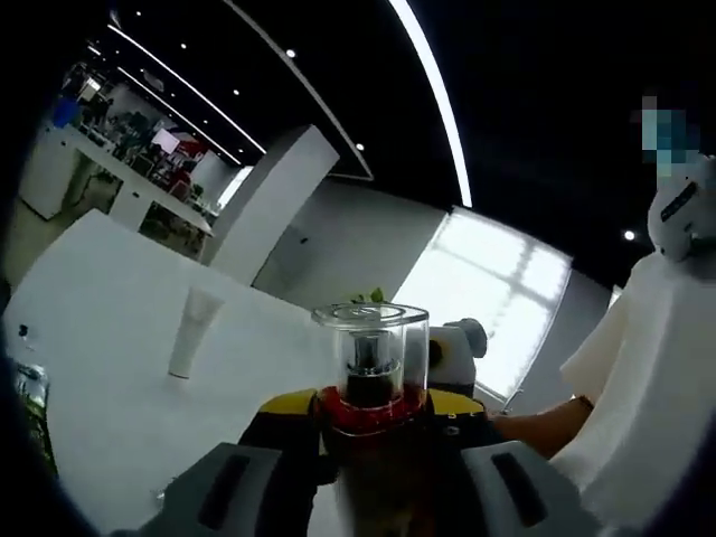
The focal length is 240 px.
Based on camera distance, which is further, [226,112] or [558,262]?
[226,112]

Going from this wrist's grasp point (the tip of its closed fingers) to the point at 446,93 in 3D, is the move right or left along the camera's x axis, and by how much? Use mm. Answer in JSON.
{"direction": "right", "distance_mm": 543}

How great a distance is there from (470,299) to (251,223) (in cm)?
263.6

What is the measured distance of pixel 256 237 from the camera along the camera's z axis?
2617 mm

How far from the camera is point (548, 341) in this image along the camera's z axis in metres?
1.88

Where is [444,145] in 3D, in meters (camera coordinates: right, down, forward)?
(0.805, -1.442, 2.114)

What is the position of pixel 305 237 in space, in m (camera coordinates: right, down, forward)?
(-0.953, -0.673, 3.464)

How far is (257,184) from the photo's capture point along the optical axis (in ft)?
7.78

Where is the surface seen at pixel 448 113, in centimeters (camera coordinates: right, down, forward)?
(58.8, -124.8, 135.1)

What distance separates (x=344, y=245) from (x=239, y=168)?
380.1cm

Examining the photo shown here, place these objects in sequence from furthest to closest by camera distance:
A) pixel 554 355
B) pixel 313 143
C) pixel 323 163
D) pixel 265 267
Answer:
pixel 265 267 → pixel 323 163 → pixel 313 143 → pixel 554 355

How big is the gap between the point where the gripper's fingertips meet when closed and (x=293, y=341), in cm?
81.0

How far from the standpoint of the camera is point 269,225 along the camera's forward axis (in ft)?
8.75

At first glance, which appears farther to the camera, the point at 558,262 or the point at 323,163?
the point at 323,163

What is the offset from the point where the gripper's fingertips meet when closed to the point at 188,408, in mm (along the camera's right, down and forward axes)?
(-273, 143, 118)

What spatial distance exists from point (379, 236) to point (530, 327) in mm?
2144

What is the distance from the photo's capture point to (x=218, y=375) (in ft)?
1.24

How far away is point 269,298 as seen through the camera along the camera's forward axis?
1.20 m

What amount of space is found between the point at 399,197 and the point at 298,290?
193.0 centimetres

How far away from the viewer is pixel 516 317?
213.6 cm

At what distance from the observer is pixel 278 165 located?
2.35m

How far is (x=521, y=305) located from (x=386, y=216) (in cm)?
205.0

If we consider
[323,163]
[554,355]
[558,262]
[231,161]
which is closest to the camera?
[554,355]

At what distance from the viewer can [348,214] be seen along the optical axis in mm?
3348

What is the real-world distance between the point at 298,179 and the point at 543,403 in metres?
3.75

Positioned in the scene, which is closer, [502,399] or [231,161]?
[502,399]

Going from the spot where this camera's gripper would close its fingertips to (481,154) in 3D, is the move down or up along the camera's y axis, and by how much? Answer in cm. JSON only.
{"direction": "up", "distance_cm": 130.9}
